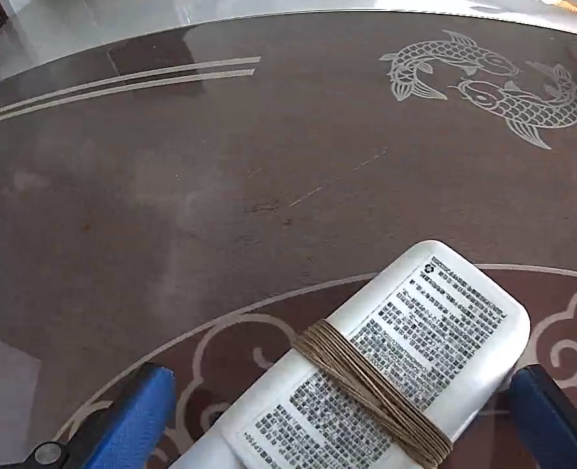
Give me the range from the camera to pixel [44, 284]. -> 17 centimeters
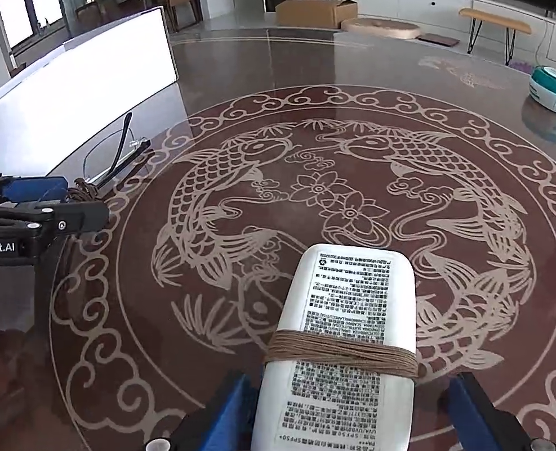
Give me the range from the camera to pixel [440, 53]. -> 38 centimeters
